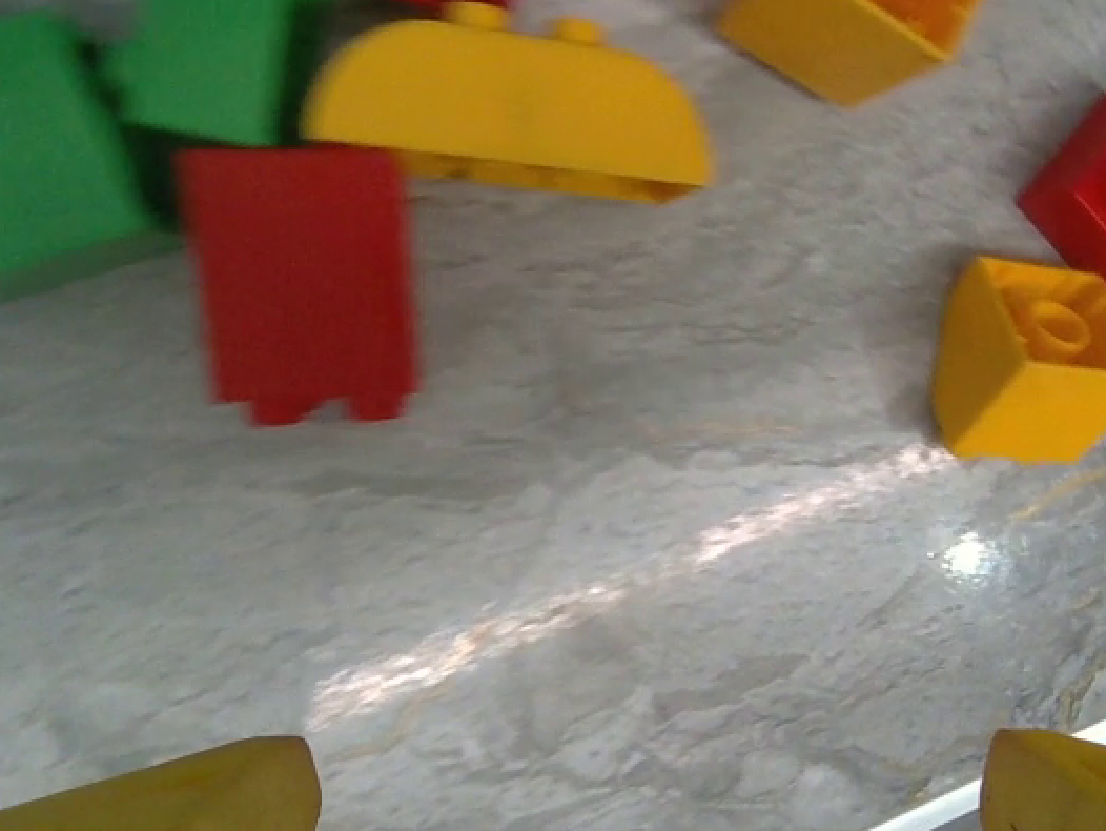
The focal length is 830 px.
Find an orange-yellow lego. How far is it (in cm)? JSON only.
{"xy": [846, 28], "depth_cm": 13.5}
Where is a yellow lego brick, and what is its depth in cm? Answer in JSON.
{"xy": [1041, 362], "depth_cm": 15.7}
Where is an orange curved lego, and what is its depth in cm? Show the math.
Location: (482, 102)
Edges: (321, 74), (699, 118)
Size in the image = sqrt((699 - 321)**2 + (118 - 74)**2) = 381 px
Real size ~ 5.9 cm
Distance = focal length * real size / size in the image = 830 * 5.9 / 381 = 12.9 cm
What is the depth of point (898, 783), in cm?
20.8
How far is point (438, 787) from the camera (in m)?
0.184
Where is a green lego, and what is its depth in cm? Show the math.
Location: (211, 64)
Edges: (135, 35), (310, 61)
Size in the image = sqrt((310 - 135)**2 + (61 - 35)**2) = 177 px
Real size ~ 2.6 cm
Distance = focal length * real size / size in the image = 830 * 2.6 / 177 = 12.2 cm
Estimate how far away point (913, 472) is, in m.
0.191
